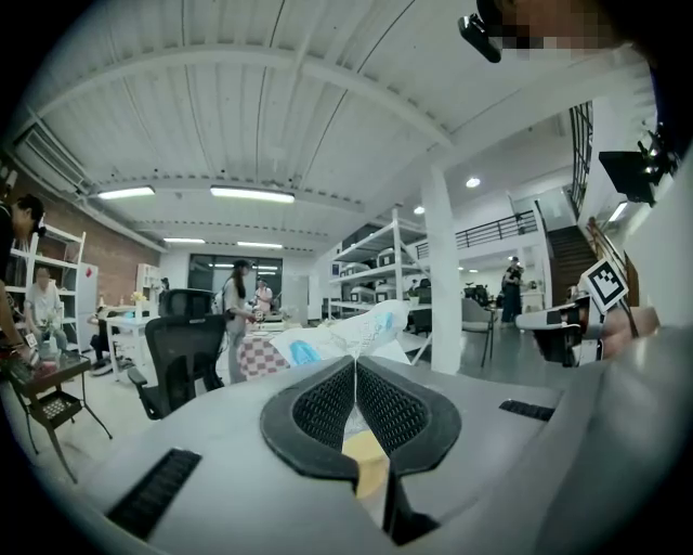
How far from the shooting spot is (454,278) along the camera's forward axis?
1.550 metres

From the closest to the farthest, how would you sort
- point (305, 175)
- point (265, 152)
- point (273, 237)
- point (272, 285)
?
point (265, 152) < point (305, 175) < point (273, 237) < point (272, 285)

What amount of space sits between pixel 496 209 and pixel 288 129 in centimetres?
727.2

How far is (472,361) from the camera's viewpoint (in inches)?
64.39

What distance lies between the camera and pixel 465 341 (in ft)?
7.823

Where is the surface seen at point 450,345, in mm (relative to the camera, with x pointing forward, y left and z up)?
(1480, -1035, -725)

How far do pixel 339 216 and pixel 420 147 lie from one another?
7.381ft

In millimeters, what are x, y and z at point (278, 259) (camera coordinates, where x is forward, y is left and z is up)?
(5441, 2539, 565)

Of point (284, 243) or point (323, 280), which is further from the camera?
point (323, 280)

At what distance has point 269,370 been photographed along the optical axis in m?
1.349

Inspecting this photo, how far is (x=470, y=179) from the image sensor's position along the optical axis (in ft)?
13.382

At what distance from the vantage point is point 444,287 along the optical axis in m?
1.556

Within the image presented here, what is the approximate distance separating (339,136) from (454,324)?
2446 mm

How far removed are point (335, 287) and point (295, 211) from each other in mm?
3896

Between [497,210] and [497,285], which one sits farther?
[497,285]

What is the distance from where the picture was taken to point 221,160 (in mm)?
1606

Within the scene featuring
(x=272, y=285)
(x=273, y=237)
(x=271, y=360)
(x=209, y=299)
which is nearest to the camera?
(x=209, y=299)

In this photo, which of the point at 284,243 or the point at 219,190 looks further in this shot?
the point at 284,243

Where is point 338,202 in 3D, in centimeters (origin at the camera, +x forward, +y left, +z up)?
(287.5, 24.1, 136.3)

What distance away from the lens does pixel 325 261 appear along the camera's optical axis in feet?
19.875

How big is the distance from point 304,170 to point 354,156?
0.752 m

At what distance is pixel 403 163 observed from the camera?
1986 millimetres

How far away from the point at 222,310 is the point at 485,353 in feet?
9.592
